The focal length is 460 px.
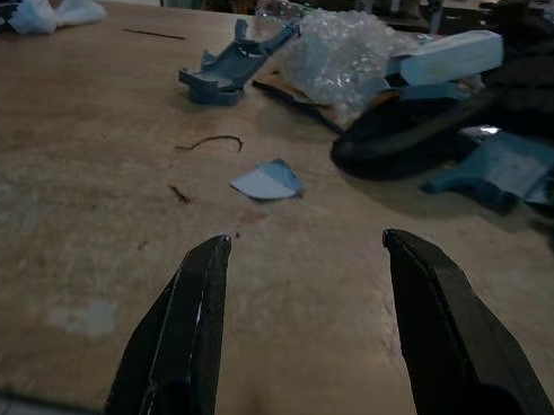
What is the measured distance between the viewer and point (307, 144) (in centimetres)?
33.0

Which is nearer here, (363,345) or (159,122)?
(363,345)

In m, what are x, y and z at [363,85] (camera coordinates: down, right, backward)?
(-0.099, 0.070, -0.369)

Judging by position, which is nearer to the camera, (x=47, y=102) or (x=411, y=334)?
(x=411, y=334)

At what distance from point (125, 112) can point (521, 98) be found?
0.29 m

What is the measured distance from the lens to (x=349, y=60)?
0.38 meters

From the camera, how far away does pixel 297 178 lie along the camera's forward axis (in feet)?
0.94

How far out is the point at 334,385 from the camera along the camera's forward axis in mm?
165

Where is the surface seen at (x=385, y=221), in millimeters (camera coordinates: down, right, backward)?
(8, 60, -256)

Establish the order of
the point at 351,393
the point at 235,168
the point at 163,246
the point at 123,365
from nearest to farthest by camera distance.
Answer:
the point at 123,365 → the point at 351,393 → the point at 163,246 → the point at 235,168

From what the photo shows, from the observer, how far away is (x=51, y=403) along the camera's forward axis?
0.15 meters

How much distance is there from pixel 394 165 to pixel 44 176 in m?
0.21

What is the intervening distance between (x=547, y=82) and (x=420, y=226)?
14.2 cm

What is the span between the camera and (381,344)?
0.18m

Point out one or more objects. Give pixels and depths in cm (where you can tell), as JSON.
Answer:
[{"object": "clear crumpled plastic bag", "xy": [340, 53]}, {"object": "small pale-blue paper scrap", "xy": [265, 180], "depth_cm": 28.3}]

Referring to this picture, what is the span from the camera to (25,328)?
0.17 meters

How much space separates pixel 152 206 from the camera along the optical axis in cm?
24.8

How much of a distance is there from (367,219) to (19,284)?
17.1cm
